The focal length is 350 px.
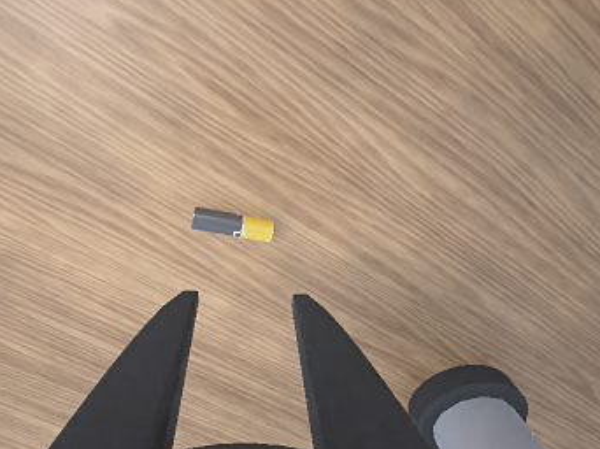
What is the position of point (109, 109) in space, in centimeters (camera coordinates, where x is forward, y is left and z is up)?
(17.7, 10.8, 6.5)

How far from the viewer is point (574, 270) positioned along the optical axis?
11.10 inches

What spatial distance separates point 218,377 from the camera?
28.1 centimetres

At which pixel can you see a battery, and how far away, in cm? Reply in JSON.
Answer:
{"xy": [232, 225], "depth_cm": 20.7}

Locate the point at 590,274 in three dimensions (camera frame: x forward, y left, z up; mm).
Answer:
(286, -203, -35)

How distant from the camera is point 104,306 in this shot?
23.4 cm

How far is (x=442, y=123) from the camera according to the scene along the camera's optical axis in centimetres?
21.5

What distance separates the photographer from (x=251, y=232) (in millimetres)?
211

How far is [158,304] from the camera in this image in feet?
0.790

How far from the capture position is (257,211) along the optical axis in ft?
0.723

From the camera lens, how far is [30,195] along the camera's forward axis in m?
0.190
